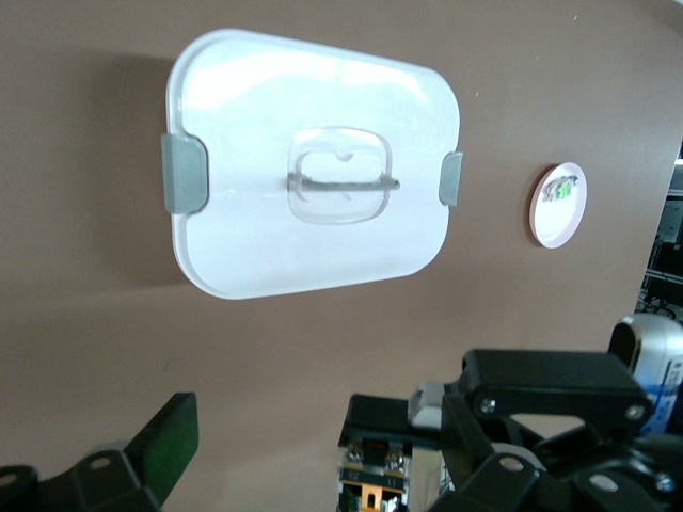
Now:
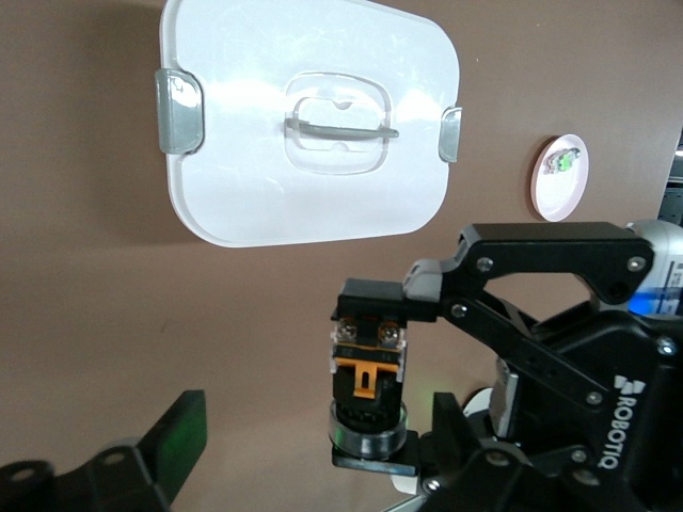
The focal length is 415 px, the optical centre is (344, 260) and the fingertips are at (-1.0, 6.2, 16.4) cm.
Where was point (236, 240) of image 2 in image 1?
[239, 292]
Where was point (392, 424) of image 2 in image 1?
out of view
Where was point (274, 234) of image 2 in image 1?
[277, 284]
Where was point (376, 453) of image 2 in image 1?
out of view
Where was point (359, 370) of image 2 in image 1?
[365, 492]
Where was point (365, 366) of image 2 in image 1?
[371, 488]
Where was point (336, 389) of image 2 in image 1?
[343, 504]
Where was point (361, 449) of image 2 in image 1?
out of view
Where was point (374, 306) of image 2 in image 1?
[380, 435]
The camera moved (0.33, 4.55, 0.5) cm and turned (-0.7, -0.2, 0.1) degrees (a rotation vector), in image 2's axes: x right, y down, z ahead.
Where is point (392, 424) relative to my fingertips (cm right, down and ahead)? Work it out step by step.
Same point in image 1: out of view, so can't triangulate
Estimated depth: about 17.4 cm
Right of the camera = (x - centre x) * depth / focal length = (392 - 344) * 17.4 / 415 = 2.0 cm
Down from the camera = (y - centre y) * depth / focal length = (424 - 260) * 17.4 / 415 = 6.9 cm
Offset = (right, down, depth) - fingertips = (2.0, 6.9, 17.4) - (-1.0, 6.2, 16.4) = (3.0, 0.7, 1.0) cm
Is that point where the fingertips would close? maybe
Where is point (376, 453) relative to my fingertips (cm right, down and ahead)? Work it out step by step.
Same point in image 1: out of view, so can't triangulate
Estimated depth: about 17.4 cm
Right of the camera = (x - centre x) * depth / focal length = (376 - 344) * 17.4 / 415 = 1.3 cm
Down from the camera = (y - centre y) * depth / focal length = (453 - 260) * 17.4 / 415 = 8.1 cm
Offset = (right, down, depth) - fingertips = (1.3, 8.1, 17.4) - (-1.0, 6.2, 16.4) = (2.3, 1.9, 1.0) cm
Is that point where the fingertips would close? no
